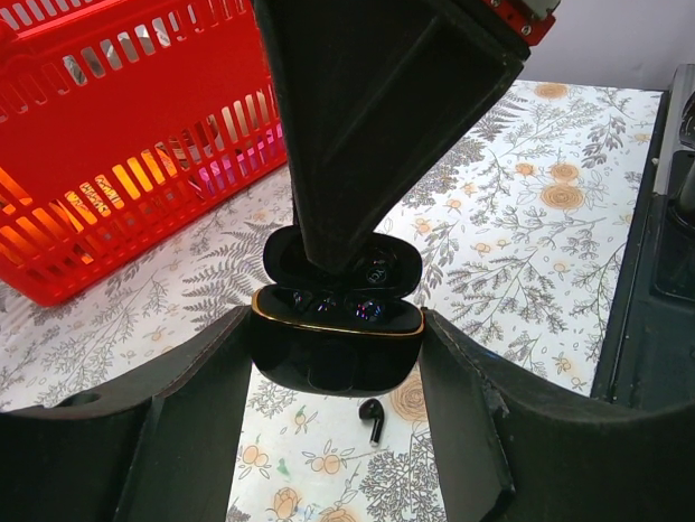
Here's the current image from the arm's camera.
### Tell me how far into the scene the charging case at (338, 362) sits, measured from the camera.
I'd say 0.13 metres.

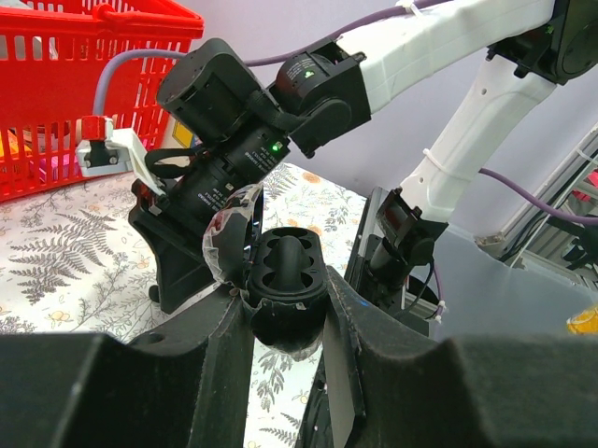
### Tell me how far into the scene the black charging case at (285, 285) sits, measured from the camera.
I'd say 0.10 metres.

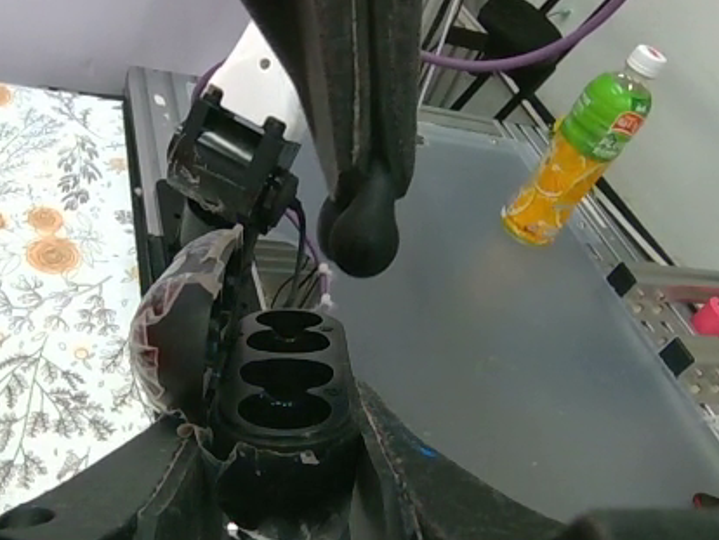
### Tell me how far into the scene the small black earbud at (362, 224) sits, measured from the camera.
I'd say 0.13 metres.

